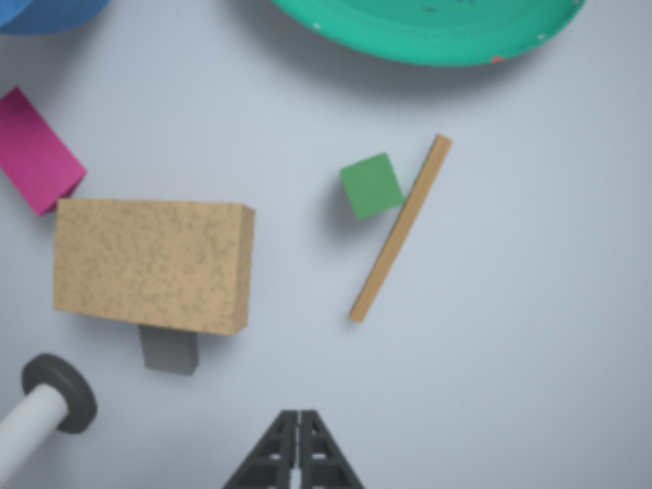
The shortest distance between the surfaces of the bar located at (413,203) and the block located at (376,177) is 0.5 cm.
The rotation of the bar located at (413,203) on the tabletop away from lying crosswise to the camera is 67 deg.
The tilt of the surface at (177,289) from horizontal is 18 deg.
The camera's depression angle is 74 deg.
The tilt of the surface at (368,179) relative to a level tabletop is 0 deg.
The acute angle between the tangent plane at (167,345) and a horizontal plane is 0 deg.
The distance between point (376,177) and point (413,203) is 3.7 cm.
